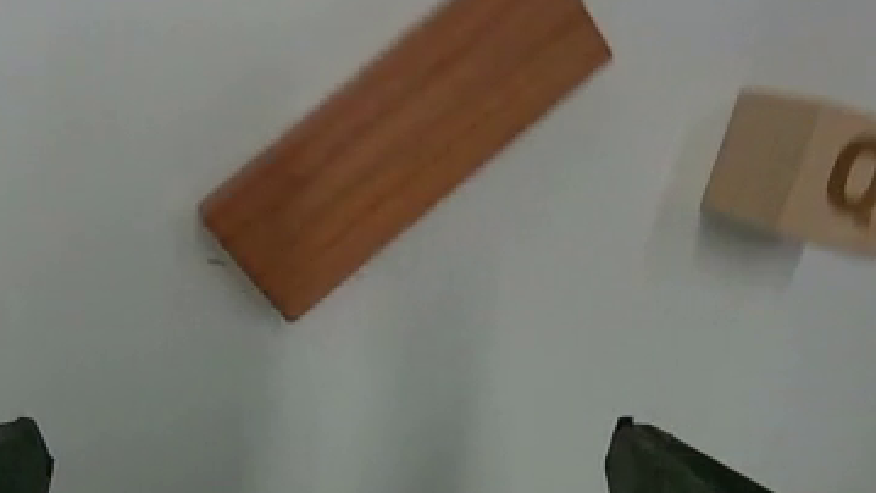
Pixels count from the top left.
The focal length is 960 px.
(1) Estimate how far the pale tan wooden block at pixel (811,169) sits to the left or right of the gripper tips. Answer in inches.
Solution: Looks like 4.0 inches to the right.
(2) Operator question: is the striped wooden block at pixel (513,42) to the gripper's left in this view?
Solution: no
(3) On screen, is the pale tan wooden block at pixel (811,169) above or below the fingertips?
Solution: The pale tan wooden block at pixel (811,169) appears above the fingertips in the picture.
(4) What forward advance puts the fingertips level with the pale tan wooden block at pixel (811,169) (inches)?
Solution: Something like 3.0 inches.
